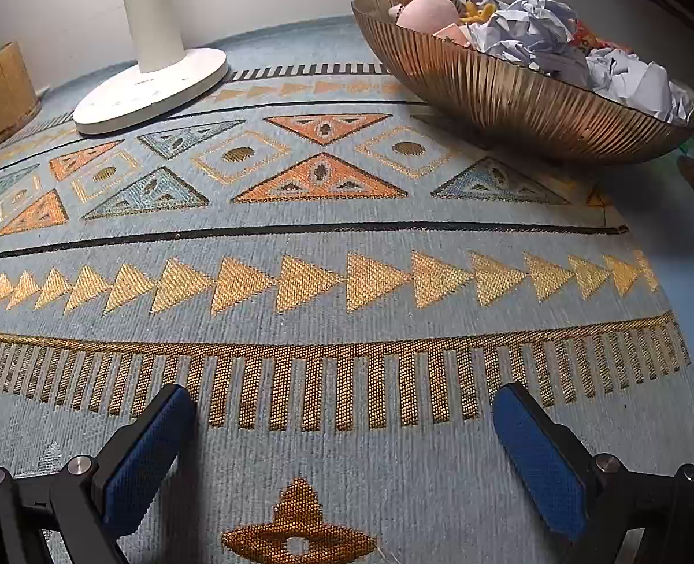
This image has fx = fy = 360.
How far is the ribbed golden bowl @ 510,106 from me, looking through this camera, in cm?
Its depth is about 20.7 cm.
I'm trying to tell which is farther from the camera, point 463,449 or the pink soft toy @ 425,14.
The pink soft toy @ 425,14 is deeper.
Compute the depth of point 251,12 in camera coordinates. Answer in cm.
Somewhere near 47.2 cm.
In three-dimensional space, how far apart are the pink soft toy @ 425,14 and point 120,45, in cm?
Somewhere around 54.7 cm.
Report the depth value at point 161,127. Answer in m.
Its depth is about 0.318 m.
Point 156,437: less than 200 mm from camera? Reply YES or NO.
YES
